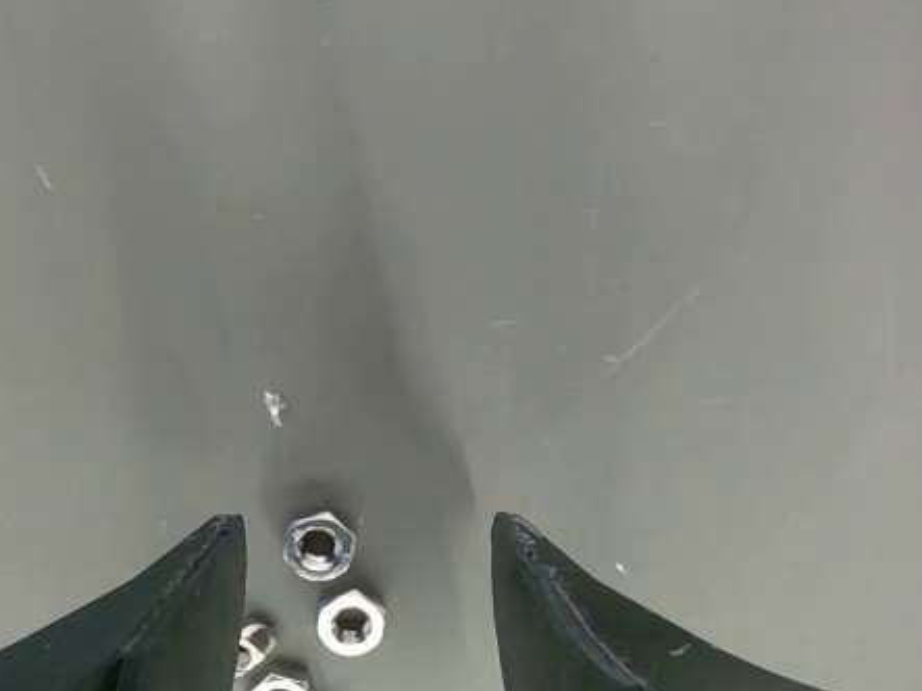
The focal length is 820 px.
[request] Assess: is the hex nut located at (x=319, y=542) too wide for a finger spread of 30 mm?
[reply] no
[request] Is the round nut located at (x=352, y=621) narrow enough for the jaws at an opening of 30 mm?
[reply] yes
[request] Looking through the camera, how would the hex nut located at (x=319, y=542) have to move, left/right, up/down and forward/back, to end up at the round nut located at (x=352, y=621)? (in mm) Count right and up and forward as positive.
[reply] (7, -17, 6)
